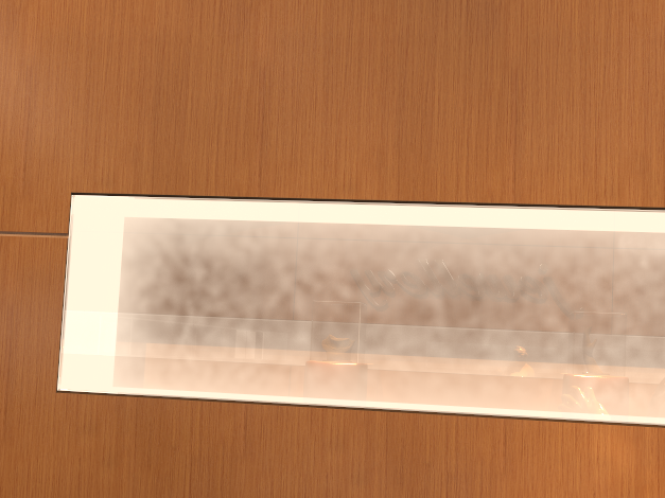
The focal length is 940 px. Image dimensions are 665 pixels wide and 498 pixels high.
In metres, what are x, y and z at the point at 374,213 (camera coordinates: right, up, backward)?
(0.08, 0.07, -1.84)

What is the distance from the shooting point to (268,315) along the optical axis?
6.08 ft

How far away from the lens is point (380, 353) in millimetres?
1809

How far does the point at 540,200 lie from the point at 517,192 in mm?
47

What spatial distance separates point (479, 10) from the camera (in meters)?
1.86

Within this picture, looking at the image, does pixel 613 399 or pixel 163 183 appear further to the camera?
pixel 163 183

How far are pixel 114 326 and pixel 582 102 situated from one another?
1.02 m

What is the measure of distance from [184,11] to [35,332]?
0.72 meters

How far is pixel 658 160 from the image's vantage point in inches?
69.6

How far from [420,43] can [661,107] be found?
0.48 meters

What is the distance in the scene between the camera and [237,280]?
1.87 meters

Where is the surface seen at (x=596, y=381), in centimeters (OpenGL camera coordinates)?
(49, -25, -174)

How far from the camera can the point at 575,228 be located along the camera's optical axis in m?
1.78

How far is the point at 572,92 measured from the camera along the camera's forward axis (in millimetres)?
1809

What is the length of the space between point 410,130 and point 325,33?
0.88 ft

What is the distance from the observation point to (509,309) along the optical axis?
178cm

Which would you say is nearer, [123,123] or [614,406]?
[614,406]

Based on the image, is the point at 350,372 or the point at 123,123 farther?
the point at 123,123

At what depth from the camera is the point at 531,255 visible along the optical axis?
5.86 ft

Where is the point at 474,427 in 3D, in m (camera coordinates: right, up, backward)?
(0.27, -0.34, -1.76)

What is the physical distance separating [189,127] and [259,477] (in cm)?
71
